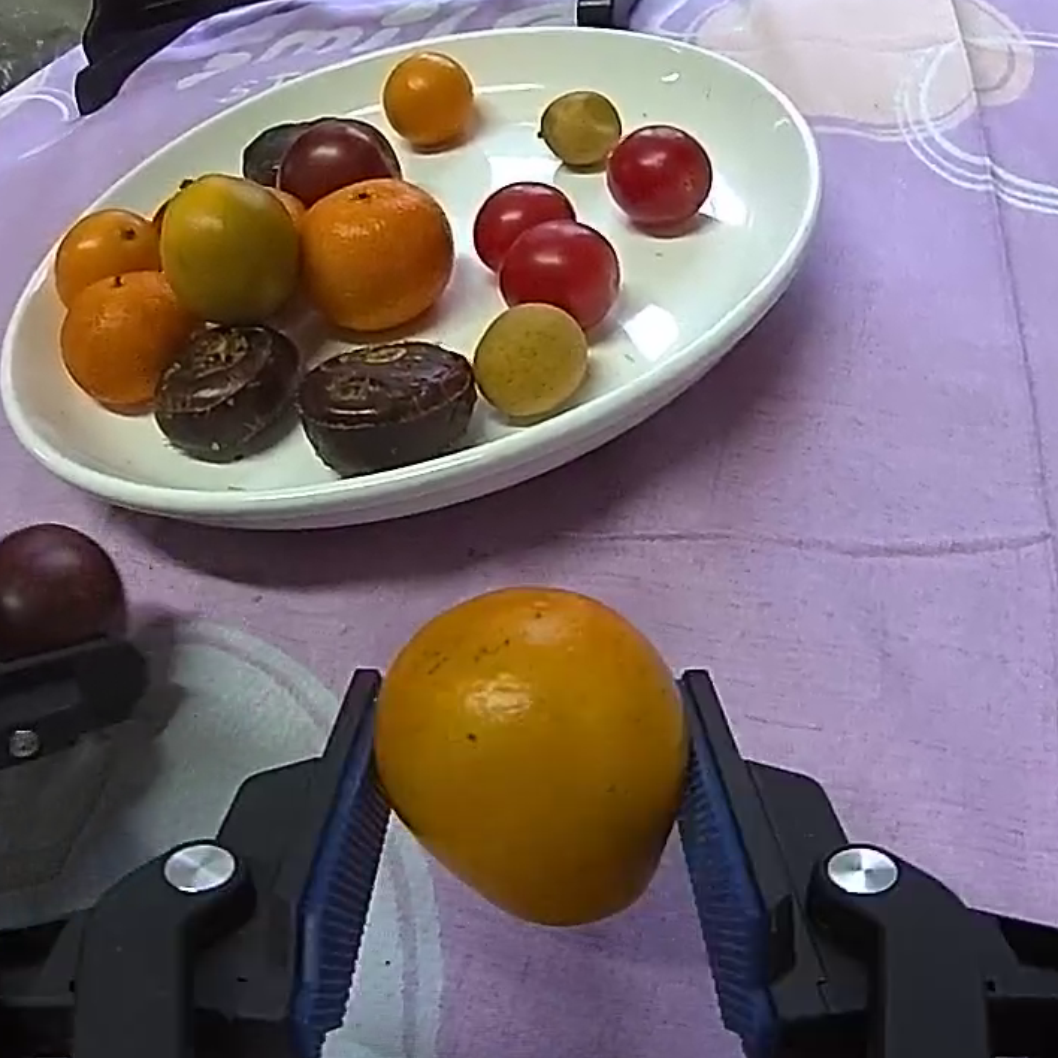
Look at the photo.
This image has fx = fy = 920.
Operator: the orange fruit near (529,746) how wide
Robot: I'd estimate 0.039m.
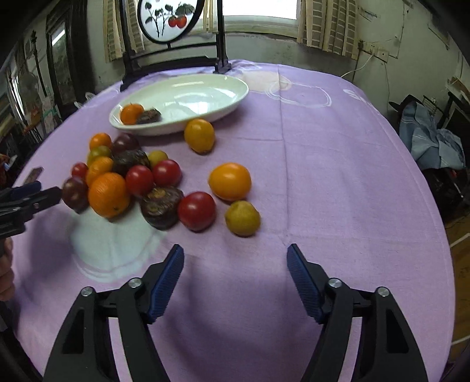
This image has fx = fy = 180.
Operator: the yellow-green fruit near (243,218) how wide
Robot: I'd estimate 0.028m.
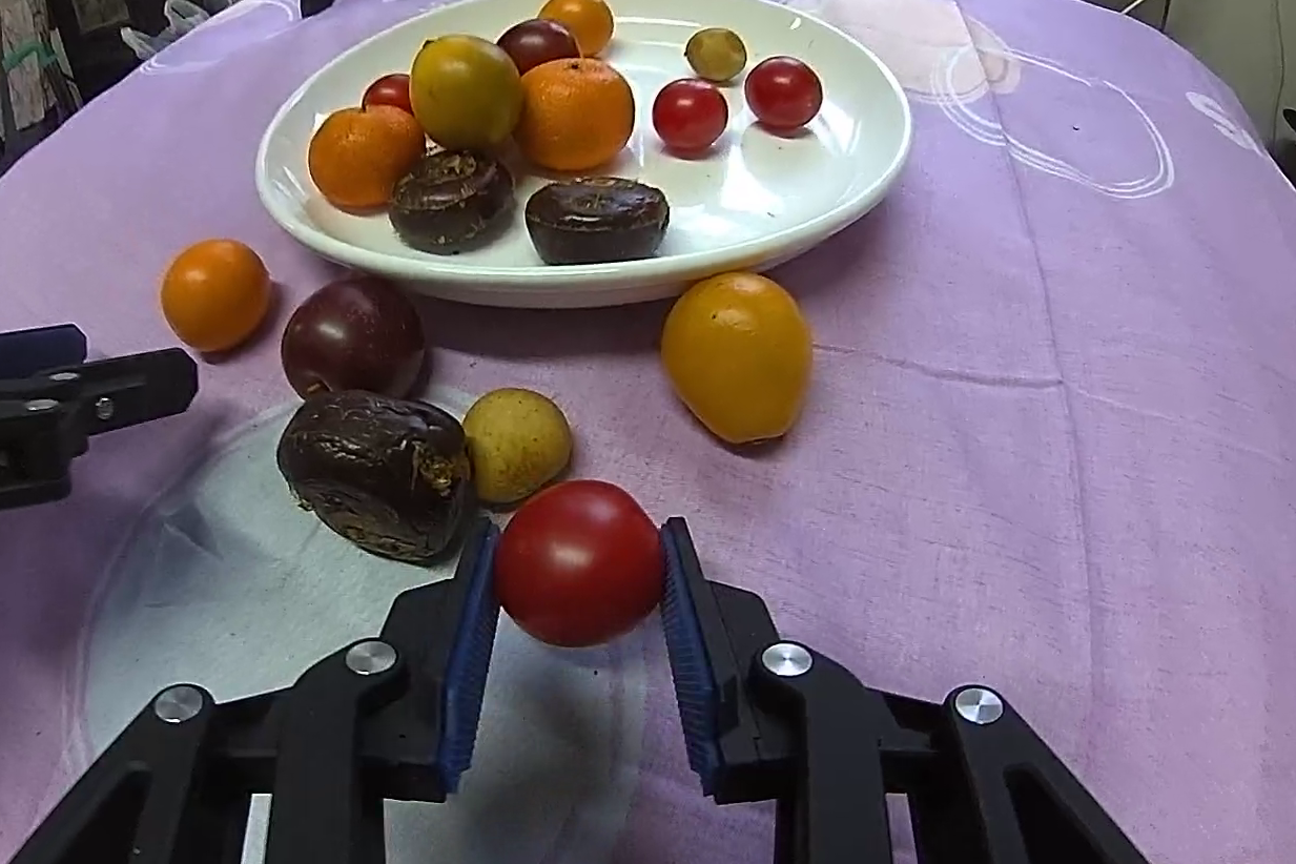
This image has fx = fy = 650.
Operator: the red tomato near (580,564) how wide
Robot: I'd estimate 0.029m.
